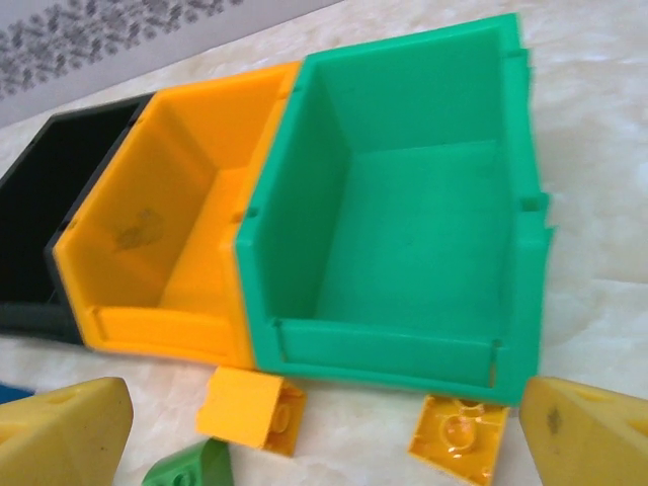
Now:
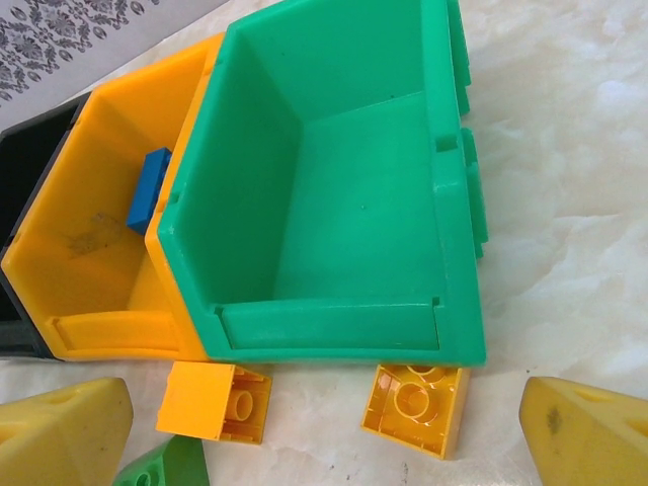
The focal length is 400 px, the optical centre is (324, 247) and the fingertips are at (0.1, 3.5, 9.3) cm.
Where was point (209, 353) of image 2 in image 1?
[259, 363]
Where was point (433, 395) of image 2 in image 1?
[478, 430]
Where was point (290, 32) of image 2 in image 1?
[364, 72]
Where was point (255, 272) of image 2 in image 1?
[304, 291]
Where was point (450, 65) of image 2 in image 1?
[529, 131]
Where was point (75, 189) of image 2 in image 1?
[130, 185]
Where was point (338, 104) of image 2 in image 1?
[391, 142]
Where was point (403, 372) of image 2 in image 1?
[450, 404]
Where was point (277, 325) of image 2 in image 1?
[335, 345]
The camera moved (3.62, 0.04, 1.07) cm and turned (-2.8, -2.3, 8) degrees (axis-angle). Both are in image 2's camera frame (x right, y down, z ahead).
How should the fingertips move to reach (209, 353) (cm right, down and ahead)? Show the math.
Match in image 1: (259, 363)
Lens distortion: small
Without the rotation = (259, 363) rotated by (2.8, 2.3, -8) degrees = (291, 348)
Disparity in x = 291 - 209 = 82 px
Pixels from centre = 291 - 324 = -33 px
Depth = (focal length * move right - pixels from centre * move ahead) / disparity = (400 * 3.62 - (-33) * 1.07) / 82 = (1448 - (-35.31)) / 82 = 1483.31 / 82 = 18.1 cm
Right of the camera = (x - centre x) * depth / focal length = (209 - 324) * 18.1 / 400 = -5.2 cm
Down from the camera = (y - centre y) * depth / focal length = (353 - 247) * 18.1 / 400 = 4.8 cm
From the fingertips = (right, down, depth) - fingertips = (-5.2, 4.8, 18.1) - (0.1, 3.5, 9.3) = (-5.3, 1.3, 8.8) cm
Would closing now pinch that exact spot? no
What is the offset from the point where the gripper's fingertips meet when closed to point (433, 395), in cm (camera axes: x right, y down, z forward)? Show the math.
Match in image 1: (478, 430)
Lens distortion: small
Without the rotation = (478, 430) rotated by (2.8, 2.3, -8) degrees = (516, 386)
Disparity in x = 516 - 433 = 83 px
Pixels from centre = 516 - 324 = 192 px
Depth = (focal length * move right - pixels from centre * move ahead) / disparity = (400 * 3.62 - 192 * 1.07) / 83 = (1448 - 205.44) / 83 = 1242.56 / 83 = 15.0 cm
Right of the camera = (x - centre x) * depth / focal length = (433 - 324) * 15.0 / 400 = 4.1 cm
Down from the camera = (y - centre y) * depth / focal length = (395 - 247) * 15.0 / 400 = 5.5 cm
From the fingertips = (right, down, depth) - fingertips = (4.1, 5.5, 15.0) - (0.1, 3.5, 9.3) = (4.0, 2.0, 5.7) cm
Would closing now pinch that exact spot? no
